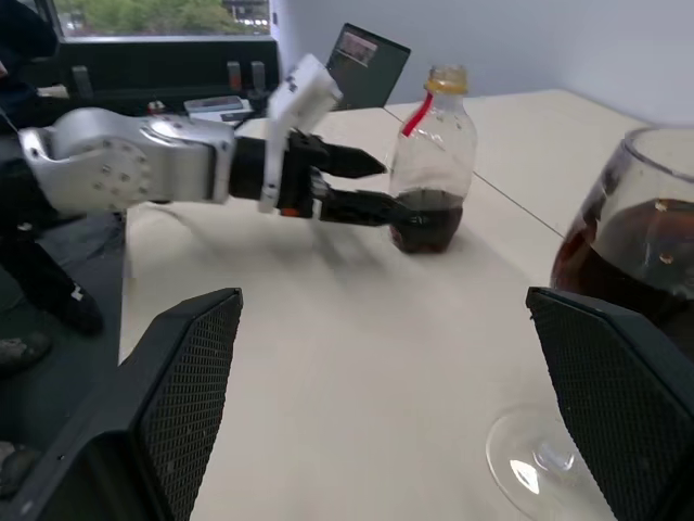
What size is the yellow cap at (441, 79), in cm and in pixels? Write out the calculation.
True span ≈ 2.9 cm
Edge pixels: (428, 79), (466, 79)
Span in pixels = 466 − 428 = 38 px
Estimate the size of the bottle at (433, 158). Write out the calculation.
True span ≈ 15.6 cm
Edge pixels: (418, 252), (449, 67)
Span in pixels = √((449 − 418)² + (252 − 67)²) = 188 px
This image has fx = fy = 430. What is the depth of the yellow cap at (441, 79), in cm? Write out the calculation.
Distance from the camera = focal length × true span ÷ span in pixels = 430 × 2.9 ÷ 38 = 32.8 cm
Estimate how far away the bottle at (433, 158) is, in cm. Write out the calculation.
Distance from the camera = focal length × true span ÷ span in pixels = 430 × 15.6 ÷ 188 = 35.7 cm
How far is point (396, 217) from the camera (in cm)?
36.1
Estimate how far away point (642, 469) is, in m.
0.066
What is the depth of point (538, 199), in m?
0.485
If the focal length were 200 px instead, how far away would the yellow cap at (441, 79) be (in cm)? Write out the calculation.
Distance from the camera = focal length × true span ÷ span in pixels = 200 × 2.9 ÷ 38 = 15.3 cm
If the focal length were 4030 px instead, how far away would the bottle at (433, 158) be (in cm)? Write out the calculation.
Distance from the camera = focal length × true span ÷ span in pixels = 4030 × 15.6 ÷ 188 = 334.4 cm
